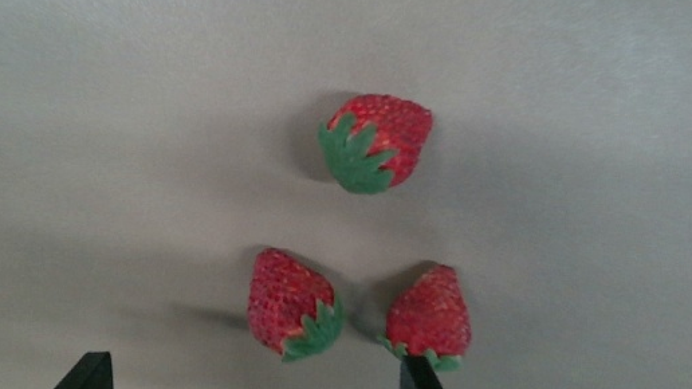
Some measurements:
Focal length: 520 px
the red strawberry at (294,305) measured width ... 3 cm
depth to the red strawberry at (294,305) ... 18 cm
